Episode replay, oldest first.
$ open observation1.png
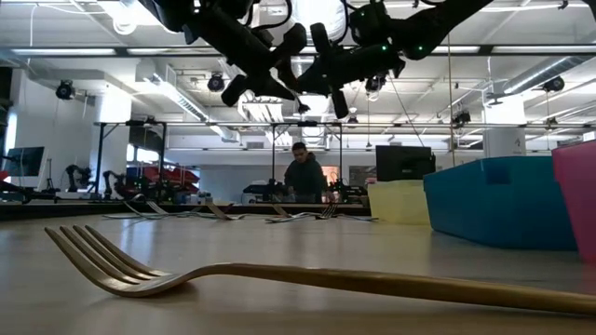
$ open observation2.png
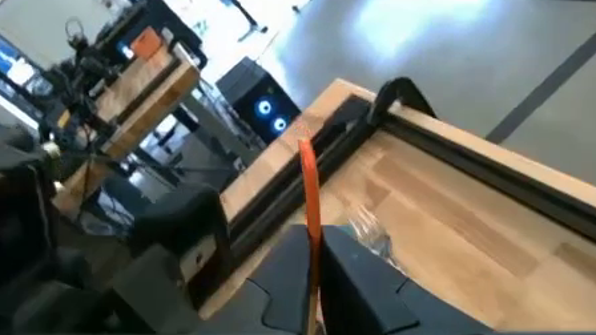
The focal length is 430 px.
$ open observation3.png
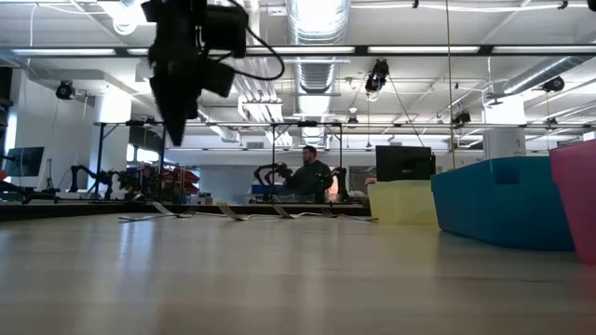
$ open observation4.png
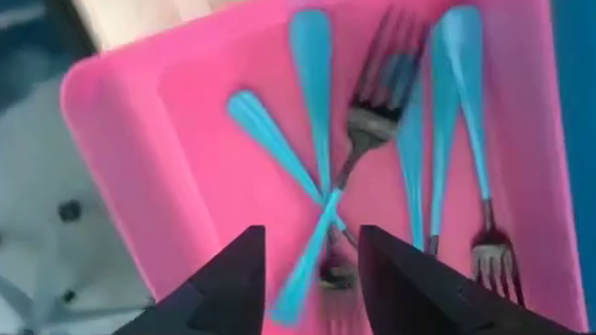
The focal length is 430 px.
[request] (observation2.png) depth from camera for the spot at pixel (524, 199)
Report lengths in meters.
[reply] 0.37 meters
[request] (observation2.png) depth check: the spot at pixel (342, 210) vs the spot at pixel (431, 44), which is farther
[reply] The spot at pixel (431, 44)
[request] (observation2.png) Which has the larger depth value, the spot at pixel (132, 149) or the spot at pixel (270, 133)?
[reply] The spot at pixel (270, 133)
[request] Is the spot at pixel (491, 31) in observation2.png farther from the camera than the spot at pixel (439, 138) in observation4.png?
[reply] Yes
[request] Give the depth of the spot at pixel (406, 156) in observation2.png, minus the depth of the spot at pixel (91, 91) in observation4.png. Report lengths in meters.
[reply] 0.32 meters
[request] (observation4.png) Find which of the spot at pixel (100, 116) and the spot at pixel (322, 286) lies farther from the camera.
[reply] The spot at pixel (322, 286)
